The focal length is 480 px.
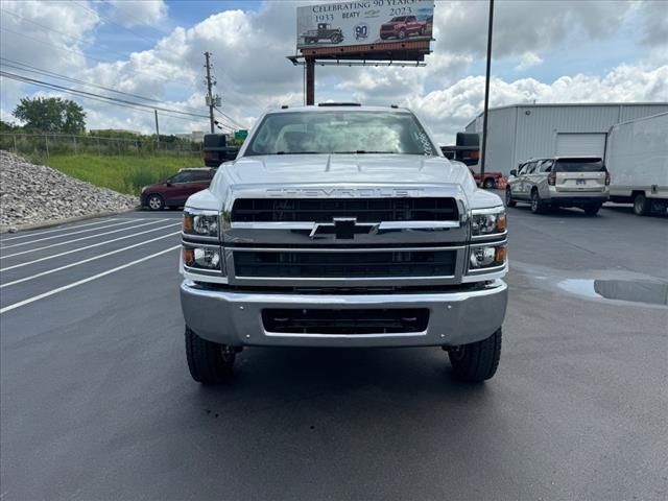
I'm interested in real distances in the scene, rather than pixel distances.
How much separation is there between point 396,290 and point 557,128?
2914 centimetres

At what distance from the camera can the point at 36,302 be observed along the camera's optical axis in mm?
5855

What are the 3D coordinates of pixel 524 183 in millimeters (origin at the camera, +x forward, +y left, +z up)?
(16766, -6688, 2364)

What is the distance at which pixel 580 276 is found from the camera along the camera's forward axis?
6.83 metres

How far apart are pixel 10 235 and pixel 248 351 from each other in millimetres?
11847

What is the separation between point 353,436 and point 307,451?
0.96 ft

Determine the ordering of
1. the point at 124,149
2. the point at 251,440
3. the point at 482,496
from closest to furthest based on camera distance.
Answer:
the point at 482,496 → the point at 251,440 → the point at 124,149

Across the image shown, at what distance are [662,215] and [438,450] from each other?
1573 centimetres

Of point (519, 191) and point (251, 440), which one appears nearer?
point (251, 440)

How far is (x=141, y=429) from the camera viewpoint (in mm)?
2918

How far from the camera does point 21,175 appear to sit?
19.1 m

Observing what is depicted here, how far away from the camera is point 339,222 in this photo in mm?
2568

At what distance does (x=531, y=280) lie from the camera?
657 centimetres

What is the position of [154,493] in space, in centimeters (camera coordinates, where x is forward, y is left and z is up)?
(235, 88, -120)

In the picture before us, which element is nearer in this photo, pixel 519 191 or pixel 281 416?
pixel 281 416

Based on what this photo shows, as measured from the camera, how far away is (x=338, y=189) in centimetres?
259

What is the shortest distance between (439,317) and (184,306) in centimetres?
146

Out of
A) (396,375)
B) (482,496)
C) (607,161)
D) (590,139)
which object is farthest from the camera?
(590,139)

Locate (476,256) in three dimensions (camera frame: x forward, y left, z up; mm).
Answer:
(2684, -801, -32)

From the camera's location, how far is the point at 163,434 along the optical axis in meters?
2.85

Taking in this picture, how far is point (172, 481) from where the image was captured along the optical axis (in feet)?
7.98

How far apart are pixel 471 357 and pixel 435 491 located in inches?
43.3
